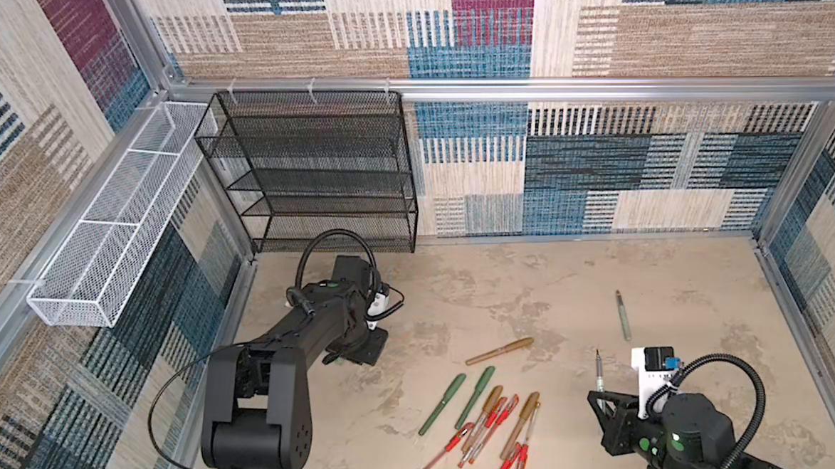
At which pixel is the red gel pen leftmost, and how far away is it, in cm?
(451, 445), 92.2 cm
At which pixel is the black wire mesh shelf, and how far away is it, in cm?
(305, 171), 111.1 cm
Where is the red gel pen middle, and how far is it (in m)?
(493, 428), 0.940 m
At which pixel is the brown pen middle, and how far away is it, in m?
(489, 405), 0.958 m
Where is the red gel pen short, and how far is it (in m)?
(524, 457), 0.906 m
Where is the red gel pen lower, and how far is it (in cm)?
(509, 460), 90.4 cm
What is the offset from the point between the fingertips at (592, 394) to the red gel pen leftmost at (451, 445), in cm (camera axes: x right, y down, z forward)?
-21.4, 11.3, 13.9
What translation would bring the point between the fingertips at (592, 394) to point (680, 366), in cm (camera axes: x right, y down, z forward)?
8.6, -5.7, -11.5
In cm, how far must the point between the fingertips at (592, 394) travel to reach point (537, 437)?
19.4
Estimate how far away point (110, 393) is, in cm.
81.6
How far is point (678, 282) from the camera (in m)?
1.155
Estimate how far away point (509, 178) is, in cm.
113.8
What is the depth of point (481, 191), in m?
1.166
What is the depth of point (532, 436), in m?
0.932
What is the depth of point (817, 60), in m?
0.949
